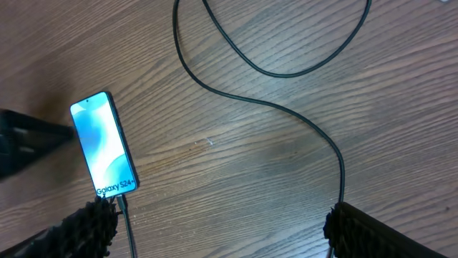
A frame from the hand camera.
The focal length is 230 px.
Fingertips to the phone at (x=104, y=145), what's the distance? It measures 32.1 cm.
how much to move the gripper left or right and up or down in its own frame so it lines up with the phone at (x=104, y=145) Move the gripper 19.0 cm left and 10.1 cm down.
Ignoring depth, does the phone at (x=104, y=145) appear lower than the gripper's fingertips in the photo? No.
